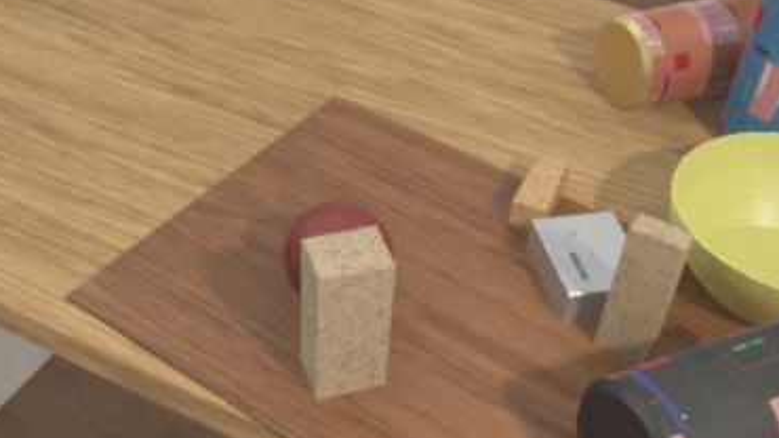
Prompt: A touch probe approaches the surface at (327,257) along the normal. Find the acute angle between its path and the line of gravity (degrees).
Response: 0°

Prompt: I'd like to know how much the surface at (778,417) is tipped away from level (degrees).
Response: 37°

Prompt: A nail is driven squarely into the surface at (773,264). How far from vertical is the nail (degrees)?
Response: 0°

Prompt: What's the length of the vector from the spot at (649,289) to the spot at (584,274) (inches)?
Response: 2 in

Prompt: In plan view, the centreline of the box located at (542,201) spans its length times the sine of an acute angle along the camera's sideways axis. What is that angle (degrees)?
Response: 20°

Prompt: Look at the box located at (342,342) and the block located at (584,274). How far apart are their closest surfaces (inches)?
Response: 4 in

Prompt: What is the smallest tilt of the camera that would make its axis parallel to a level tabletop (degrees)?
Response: 41°

